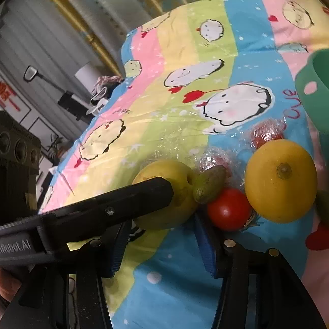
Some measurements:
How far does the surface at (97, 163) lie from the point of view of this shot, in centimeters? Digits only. 28.3
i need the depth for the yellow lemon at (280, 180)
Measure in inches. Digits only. 2.4
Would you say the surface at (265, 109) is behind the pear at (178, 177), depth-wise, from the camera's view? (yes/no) yes
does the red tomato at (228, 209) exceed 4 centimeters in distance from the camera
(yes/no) yes
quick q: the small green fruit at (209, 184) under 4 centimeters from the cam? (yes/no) no
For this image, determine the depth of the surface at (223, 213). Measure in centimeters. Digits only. 9.2
